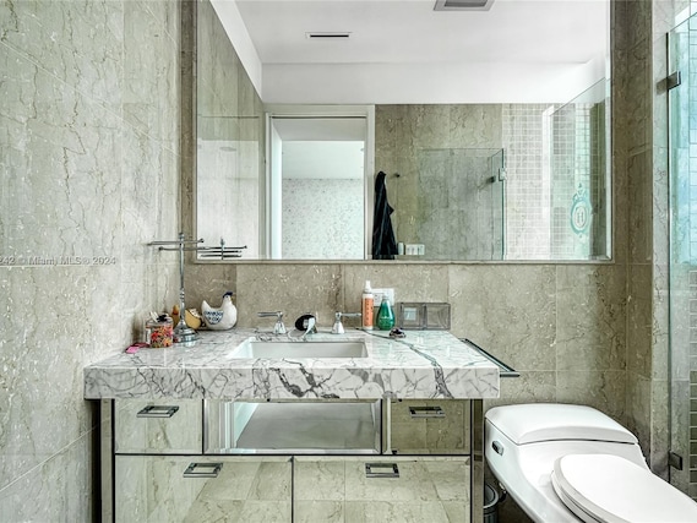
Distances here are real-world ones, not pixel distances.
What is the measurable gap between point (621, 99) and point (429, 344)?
1334 mm

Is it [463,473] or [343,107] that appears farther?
[343,107]

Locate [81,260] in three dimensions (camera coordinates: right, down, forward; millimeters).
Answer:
(-707, -3, 1234)

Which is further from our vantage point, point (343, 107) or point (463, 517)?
point (343, 107)

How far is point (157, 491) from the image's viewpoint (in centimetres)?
129

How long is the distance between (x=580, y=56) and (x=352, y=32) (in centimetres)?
95

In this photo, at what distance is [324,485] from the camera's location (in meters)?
1.27

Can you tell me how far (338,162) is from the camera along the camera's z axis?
1876mm

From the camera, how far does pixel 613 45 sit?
76.4 inches

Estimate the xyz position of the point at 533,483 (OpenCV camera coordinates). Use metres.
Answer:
(0.57, 0.68, 1.43)

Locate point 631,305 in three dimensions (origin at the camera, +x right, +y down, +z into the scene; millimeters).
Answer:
(1156, 180, 1896)

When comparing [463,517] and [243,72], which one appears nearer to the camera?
[463,517]

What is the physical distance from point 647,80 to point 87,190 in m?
2.01

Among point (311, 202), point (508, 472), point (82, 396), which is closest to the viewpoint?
point (82, 396)

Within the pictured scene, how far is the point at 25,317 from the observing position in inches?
40.1

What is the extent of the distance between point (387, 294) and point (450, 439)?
0.73 m

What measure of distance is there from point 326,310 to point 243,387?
0.74m

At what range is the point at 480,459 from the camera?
4.23 ft

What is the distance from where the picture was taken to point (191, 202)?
1929 mm

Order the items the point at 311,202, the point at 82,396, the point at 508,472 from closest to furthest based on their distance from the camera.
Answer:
the point at 82,396 → the point at 508,472 → the point at 311,202

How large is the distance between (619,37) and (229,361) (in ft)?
6.60

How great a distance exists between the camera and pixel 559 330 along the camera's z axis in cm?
192

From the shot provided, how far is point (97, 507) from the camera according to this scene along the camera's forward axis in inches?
51.4
